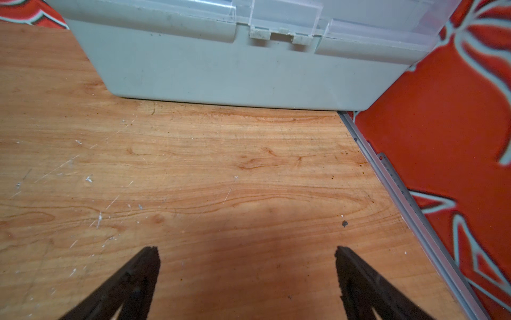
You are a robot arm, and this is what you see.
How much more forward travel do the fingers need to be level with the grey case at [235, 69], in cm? 17.3cm forward.
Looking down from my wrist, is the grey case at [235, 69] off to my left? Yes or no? Yes
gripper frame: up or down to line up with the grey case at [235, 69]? Up.
